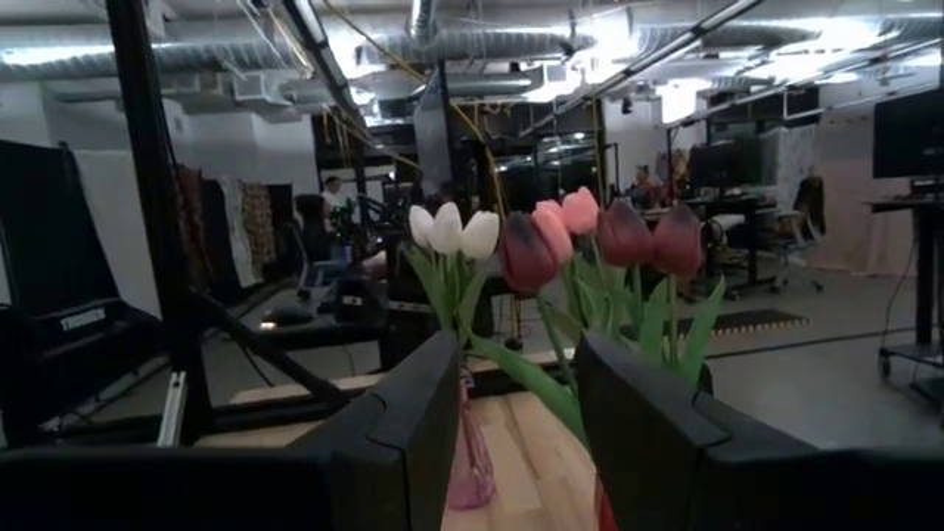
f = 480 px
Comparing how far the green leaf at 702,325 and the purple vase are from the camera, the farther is the purple vase.
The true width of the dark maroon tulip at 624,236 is 0.033 m.
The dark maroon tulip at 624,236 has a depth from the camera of 0.299 m.
